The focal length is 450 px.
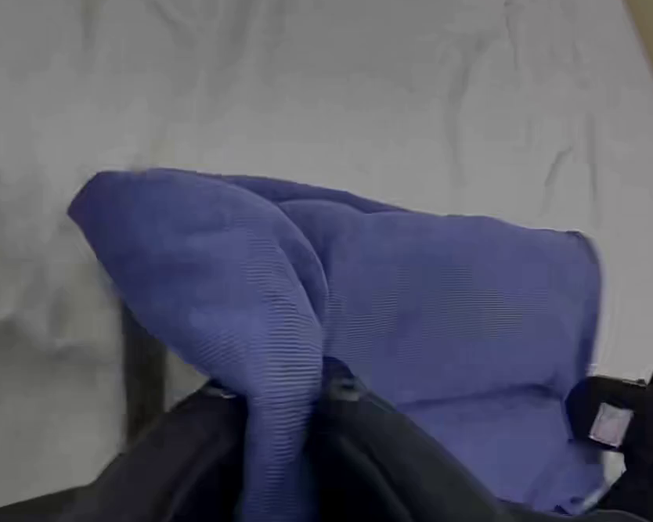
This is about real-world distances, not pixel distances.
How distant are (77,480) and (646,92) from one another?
1062 mm

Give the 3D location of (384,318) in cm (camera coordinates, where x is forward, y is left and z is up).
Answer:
(15.0, -1.9, -2.0)

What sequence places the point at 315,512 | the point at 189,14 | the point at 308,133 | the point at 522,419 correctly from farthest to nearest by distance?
the point at 522,419 → the point at 308,133 → the point at 189,14 → the point at 315,512

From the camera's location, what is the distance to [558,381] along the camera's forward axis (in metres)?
0.218

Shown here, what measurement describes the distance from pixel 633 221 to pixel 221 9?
535mm

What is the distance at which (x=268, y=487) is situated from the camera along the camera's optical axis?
0.279ft

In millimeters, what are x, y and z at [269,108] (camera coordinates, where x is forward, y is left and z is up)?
(151, 20, 54)

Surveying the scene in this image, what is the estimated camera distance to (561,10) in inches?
15.99

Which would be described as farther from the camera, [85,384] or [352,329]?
[352,329]

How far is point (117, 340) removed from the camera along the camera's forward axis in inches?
4.50

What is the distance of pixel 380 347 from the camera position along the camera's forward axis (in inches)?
5.99

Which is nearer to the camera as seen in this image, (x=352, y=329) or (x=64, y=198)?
(x=64, y=198)

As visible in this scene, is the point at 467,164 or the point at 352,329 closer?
the point at 352,329

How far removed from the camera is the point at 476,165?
0.235 metres

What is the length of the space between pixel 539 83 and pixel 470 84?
119mm

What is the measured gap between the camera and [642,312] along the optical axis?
46.7 cm

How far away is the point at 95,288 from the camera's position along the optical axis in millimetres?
110

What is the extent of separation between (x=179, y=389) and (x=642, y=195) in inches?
25.36

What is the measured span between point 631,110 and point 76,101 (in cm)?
74.2

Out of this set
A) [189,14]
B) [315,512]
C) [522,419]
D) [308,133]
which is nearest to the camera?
[315,512]

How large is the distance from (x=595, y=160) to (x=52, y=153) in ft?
1.478

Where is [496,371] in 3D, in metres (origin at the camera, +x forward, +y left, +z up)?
(0.188, -0.075, -0.051)

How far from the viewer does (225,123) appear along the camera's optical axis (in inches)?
5.54
